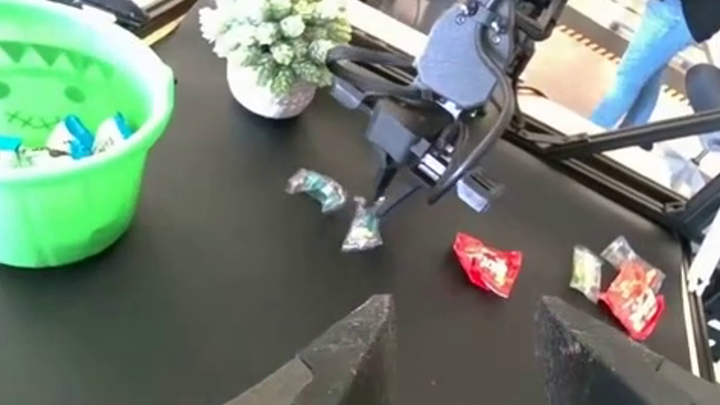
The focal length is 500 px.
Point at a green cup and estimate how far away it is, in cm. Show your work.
Location: (25, 124)
Endpoints: (54, 3), (54, 267)
Span in the image = 267 - 3 = 264 px
True span ≈ 18.6 cm
Distance = focal length × true span / span in the image = 500 × 18.6 / 264 = 35.2 cm
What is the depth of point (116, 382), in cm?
32.9
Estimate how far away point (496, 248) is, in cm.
54.4
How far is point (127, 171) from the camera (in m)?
0.313
